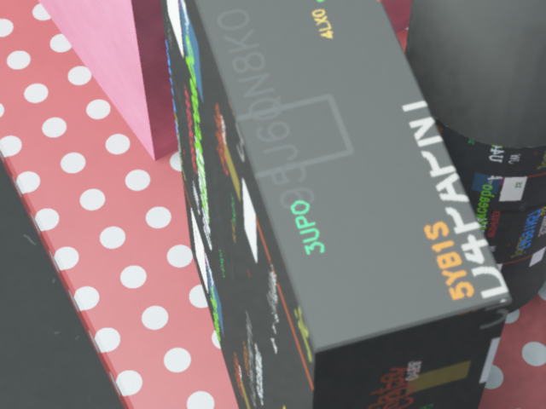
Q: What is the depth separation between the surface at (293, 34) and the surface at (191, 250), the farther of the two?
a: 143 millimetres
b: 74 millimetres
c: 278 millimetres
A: c
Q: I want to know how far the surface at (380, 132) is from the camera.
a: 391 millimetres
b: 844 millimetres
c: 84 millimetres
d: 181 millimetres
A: a
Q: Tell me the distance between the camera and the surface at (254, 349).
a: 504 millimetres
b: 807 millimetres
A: a
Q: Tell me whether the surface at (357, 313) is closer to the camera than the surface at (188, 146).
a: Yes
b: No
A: a
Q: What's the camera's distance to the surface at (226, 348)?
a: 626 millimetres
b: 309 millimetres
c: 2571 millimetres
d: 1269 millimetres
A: a
